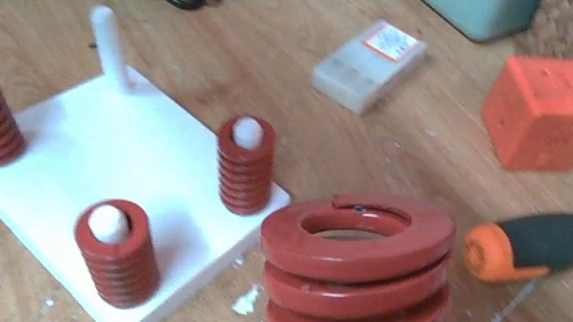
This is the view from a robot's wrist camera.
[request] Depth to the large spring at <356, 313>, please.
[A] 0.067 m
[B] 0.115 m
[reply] [A]
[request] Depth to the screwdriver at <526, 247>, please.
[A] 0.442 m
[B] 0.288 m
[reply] [B]
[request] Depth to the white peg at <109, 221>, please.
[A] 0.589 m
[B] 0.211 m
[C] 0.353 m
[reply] [B]
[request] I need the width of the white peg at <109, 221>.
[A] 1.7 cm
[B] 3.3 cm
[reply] [A]
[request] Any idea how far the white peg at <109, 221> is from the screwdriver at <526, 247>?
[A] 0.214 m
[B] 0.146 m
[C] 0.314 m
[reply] [A]
